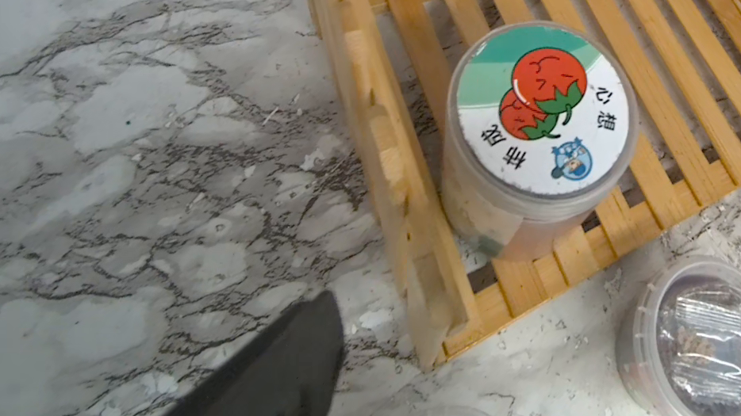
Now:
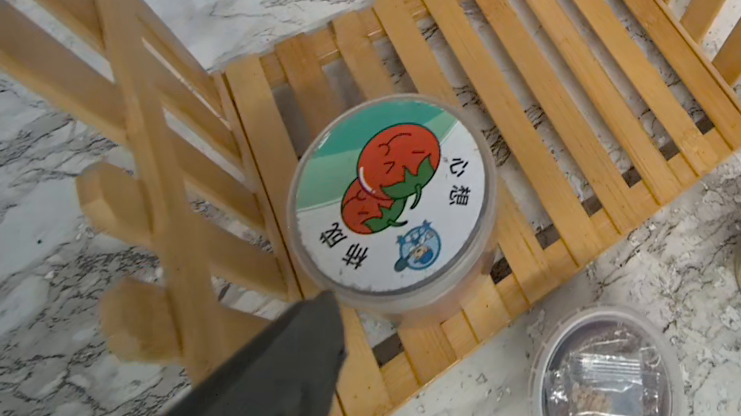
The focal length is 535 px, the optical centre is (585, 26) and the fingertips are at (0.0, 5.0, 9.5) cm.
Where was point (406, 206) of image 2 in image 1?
[559, 122]
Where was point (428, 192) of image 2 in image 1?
[577, 113]
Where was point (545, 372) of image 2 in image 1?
[655, 310]
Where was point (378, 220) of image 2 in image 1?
[533, 129]
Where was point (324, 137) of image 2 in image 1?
[479, 47]
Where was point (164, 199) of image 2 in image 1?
[378, 62]
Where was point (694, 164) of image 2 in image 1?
out of view
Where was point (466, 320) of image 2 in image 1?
[557, 262]
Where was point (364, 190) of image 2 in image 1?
[519, 100]
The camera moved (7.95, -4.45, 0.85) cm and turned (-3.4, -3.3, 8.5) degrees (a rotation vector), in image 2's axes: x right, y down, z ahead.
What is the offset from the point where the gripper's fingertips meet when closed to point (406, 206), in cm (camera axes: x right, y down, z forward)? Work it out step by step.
Same point in image 1: (559, 122)
Lens distortion: small
Without the rotation = (559, 122) rotated by (3.4, 3.3, -8.5) degrees = (602, 90)
Disparity in x = 602 - 406 = 196 px
Pixels from centre = 602 - 585 = 17 px
Depth = (focal length * move right - pixels from centre * move ahead) / disparity = (535 * 7.95 - 17 * 0.85) / 196 = (4253.25 - 14.45) / 196 = 4238.8 / 196 = 21.6 cm
Right of the camera ≈ -7.2 cm
Down from the camera ≈ 6.8 cm
Offset = (right, down, depth) - fingertips = (-7.2, 6.8, 21.6) - (0.0, 5.0, 9.5) = (-7.2, 1.8, 12.1) cm
Between the fingers? no
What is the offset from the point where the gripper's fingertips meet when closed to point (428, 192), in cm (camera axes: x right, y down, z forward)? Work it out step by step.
Same point in image 1: (577, 113)
Lens distortion: small
Without the rotation = (577, 113) rotated by (3.4, 3.3, -8.5) degrees = (618, 79)
Disparity in x = 618 - 428 = 190 px
Pixels from centre = 618 - 585 = 33 px
Depth = (focal length * move right - pixels from centre * move ahead) / disparity = (535 * 7.95 - 33 * 0.85) / 190 = (4253.25 - 28.05) / 190 = 4225.2 / 190 = 22.2 cm
Right of the camera ≈ -6.6 cm
Down from the camera ≈ 6.5 cm
Offset = (right, down, depth) - fingertips = (-6.6, 6.5, 22.2) - (0.0, 5.0, 9.5) = (-6.6, 1.5, 12.7) cm
Between the fingers? no
